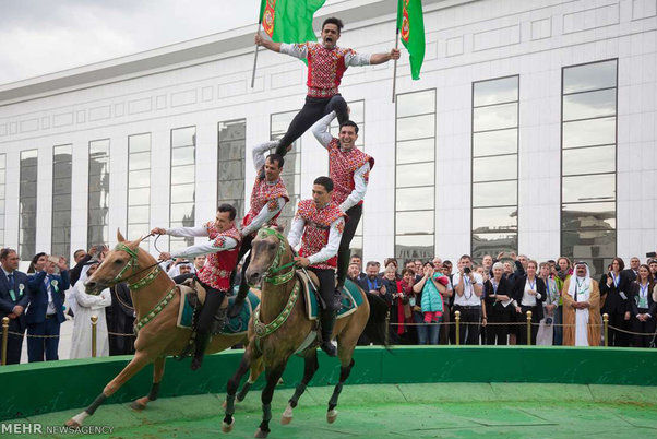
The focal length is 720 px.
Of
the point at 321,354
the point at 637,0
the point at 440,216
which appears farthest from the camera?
the point at 440,216

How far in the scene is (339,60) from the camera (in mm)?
8112

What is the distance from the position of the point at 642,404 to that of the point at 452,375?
262 centimetres

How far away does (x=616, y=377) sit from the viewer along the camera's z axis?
34.9 ft

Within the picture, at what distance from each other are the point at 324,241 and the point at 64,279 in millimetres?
5264

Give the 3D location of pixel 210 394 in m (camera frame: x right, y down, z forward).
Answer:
(-1.52, 2.25, 9.20)

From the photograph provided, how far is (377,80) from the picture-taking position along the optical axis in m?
24.4

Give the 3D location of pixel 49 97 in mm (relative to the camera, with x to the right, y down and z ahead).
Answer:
(-14129, -6166, 36253)

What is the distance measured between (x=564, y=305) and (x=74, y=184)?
27107mm

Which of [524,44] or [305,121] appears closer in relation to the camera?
[305,121]

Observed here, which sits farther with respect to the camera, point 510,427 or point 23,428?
point 510,427

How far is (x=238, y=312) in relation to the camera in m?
8.47

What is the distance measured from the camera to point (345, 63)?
8.15m

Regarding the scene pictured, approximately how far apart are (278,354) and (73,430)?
217cm

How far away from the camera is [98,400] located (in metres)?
7.18

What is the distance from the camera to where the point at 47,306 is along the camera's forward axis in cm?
1042

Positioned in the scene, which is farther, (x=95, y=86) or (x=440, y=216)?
(x=95, y=86)

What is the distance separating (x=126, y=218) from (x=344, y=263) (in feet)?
84.5

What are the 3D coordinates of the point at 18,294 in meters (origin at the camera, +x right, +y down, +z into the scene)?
(-4.26, 1.03, 9.82)

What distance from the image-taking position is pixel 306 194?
2631cm

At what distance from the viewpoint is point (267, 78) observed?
2735 cm

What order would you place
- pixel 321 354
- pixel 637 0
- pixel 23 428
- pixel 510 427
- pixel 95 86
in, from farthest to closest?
pixel 95 86 > pixel 637 0 > pixel 321 354 > pixel 510 427 > pixel 23 428

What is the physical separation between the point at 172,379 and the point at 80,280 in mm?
3033
